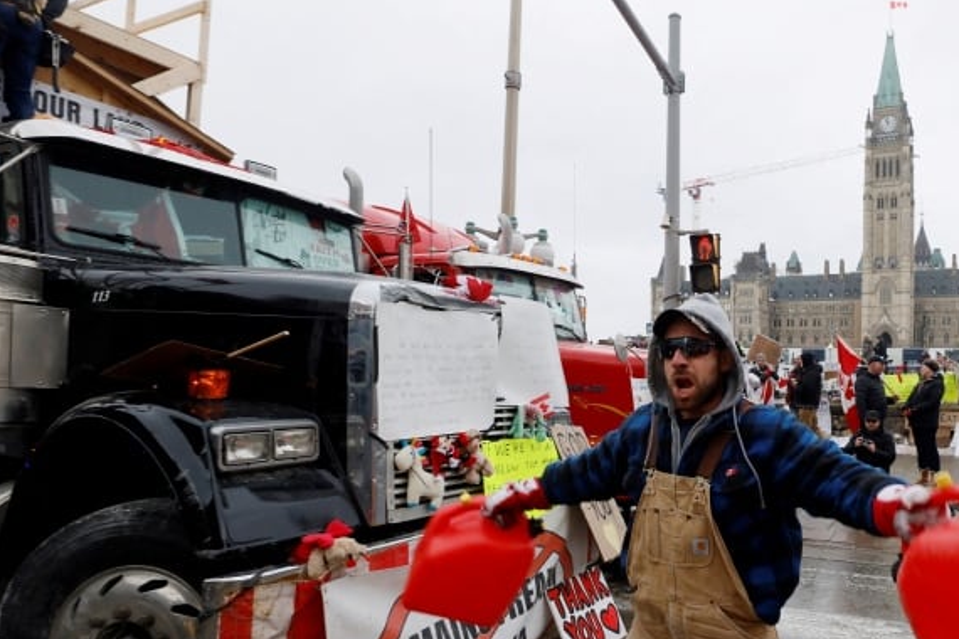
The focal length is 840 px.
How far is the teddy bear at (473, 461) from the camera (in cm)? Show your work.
Endpoints: (459, 433), (481, 484)
Physical size ≈ 28.3 cm
Size in pixels = √((481 − 459)² + (484 − 433)²) = 56 px
Depth = focal length × physical size ÷ size in pixels = 840 × 28.3 ÷ 56 = 424.5 cm
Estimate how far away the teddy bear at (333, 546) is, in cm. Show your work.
Endpoints: (294, 561), (352, 528)
Physical size ≈ 25.8 cm
Size in pixels = √((352 − 294)² + (561 − 528)²) = 67 px
Depth = focal length × physical size ÷ size in pixels = 840 × 25.8 ÷ 67 = 323.5 cm
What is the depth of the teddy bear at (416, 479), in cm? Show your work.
Endpoints: (412, 442), (433, 509)
Physical size ≈ 32.4 cm
Size in pixels = √((433 − 412)² + (509 − 442)²) = 70 px
Depth = focal length × physical size ÷ size in pixels = 840 × 32.4 ÷ 70 = 388.8 cm
